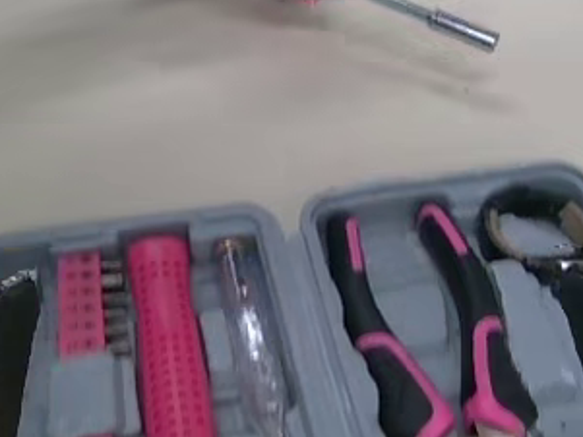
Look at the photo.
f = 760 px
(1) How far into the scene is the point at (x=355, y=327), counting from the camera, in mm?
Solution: It's 266 millimetres away.
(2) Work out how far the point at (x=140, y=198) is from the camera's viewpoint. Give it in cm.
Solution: The camera is 32.2 centimetres from the point at (x=140, y=198).
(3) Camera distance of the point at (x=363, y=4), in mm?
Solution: The point at (x=363, y=4) sits about 427 millimetres away.
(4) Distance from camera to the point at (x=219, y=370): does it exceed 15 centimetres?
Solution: yes
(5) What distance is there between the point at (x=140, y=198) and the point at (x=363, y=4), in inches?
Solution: Estimated: 7.2 inches.
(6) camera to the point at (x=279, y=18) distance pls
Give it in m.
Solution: About 0.415 metres from the camera.
